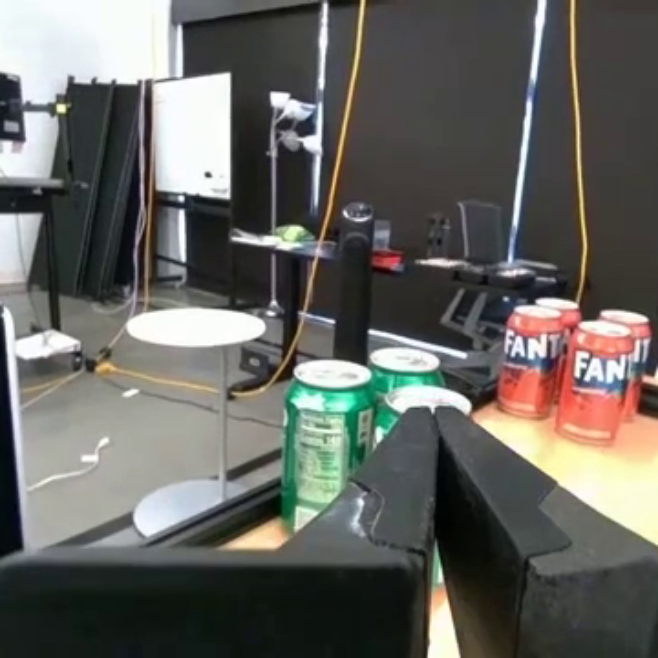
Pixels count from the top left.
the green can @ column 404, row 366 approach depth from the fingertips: 302 millimetres
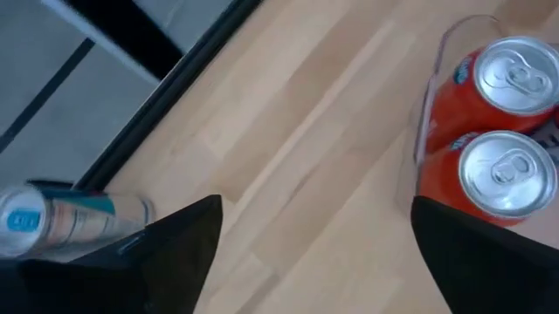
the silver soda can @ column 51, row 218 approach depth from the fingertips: 87 millimetres
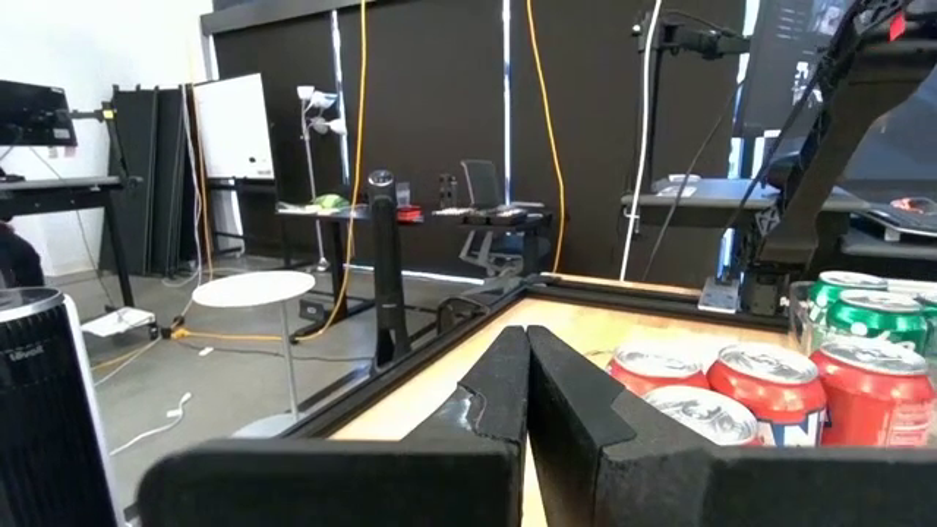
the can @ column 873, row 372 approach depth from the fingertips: 158 millimetres
